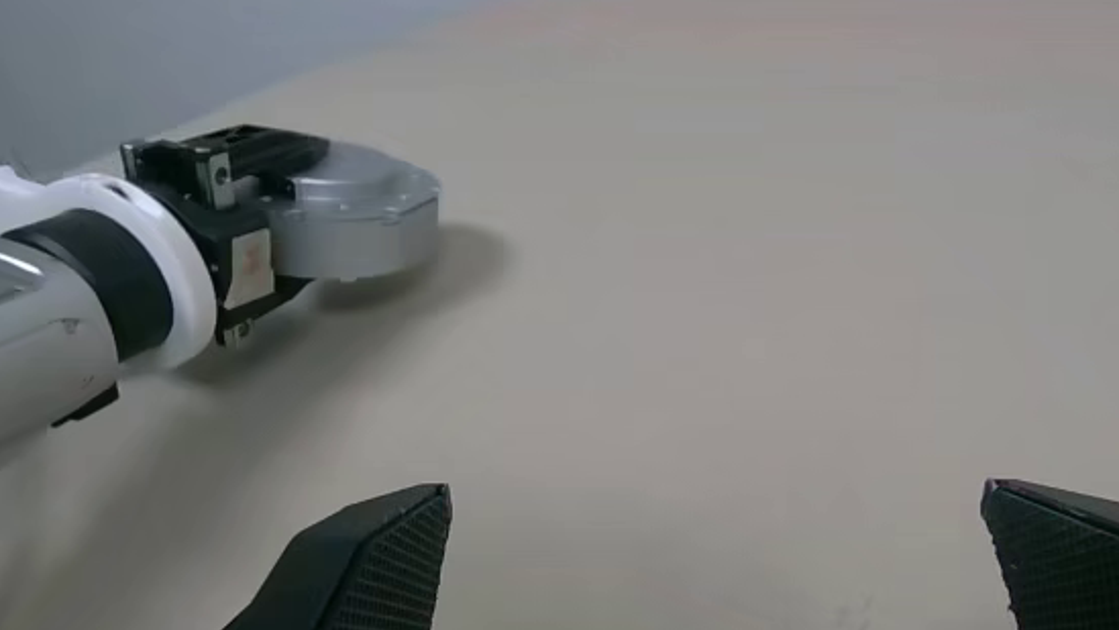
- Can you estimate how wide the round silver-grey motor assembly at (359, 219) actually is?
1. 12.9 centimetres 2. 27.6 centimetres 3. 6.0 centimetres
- 3.
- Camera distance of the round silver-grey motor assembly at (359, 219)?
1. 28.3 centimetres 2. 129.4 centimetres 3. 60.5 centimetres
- 1.
